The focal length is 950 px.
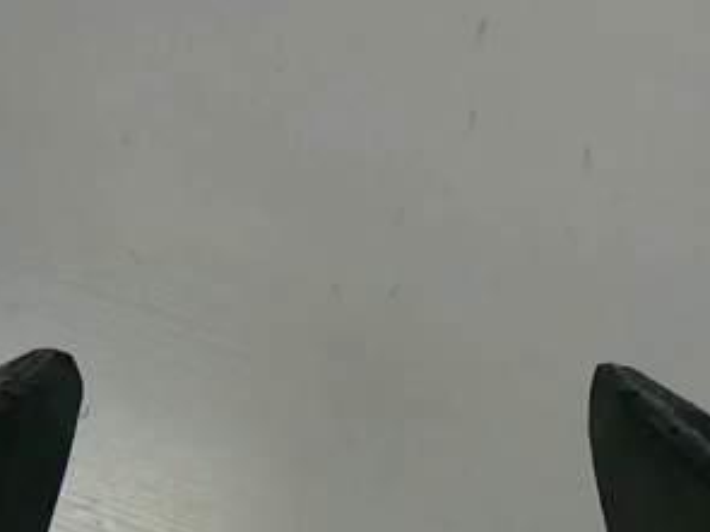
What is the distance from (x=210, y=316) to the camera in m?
0.410

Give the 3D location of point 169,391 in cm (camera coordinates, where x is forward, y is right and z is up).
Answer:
(39.5, -7.7, -5.2)

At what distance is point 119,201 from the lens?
16.48 inches

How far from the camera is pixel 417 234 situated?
1.464 ft

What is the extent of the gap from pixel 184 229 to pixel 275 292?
4.9 centimetres

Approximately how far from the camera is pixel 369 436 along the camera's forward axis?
40.7 centimetres

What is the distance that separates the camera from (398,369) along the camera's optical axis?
1.380ft

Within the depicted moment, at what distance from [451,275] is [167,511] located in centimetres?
16.5

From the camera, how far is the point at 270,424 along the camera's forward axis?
1.310ft

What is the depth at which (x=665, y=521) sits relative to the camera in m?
0.109

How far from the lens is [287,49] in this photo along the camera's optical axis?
0.465 meters

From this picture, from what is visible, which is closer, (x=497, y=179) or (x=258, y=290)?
(x=258, y=290)

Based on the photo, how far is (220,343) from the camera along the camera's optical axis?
40.7 cm

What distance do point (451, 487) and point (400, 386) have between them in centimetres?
4.9

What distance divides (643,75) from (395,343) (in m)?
0.213

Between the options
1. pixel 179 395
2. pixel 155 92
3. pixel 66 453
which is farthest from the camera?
pixel 155 92

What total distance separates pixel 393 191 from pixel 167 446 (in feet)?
0.519

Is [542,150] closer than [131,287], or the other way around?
[131,287]

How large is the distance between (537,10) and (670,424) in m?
0.432

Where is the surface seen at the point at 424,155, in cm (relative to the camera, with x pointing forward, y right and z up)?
(46.2, 3.4, 5.4)

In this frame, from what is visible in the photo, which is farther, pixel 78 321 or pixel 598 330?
pixel 598 330

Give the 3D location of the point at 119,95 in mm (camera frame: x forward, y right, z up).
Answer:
(436, -108, 78)

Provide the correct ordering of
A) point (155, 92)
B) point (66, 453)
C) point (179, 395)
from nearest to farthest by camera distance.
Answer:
point (66, 453) < point (179, 395) < point (155, 92)
